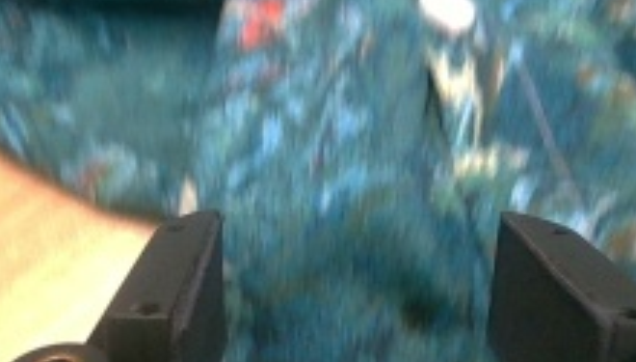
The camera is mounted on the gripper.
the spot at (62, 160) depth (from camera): 13.2 cm
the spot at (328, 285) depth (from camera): 10.1 cm
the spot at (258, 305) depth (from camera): 9.9 cm
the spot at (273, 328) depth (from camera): 9.8 cm
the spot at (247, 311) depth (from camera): 9.9 cm
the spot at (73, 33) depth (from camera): 14.7 cm
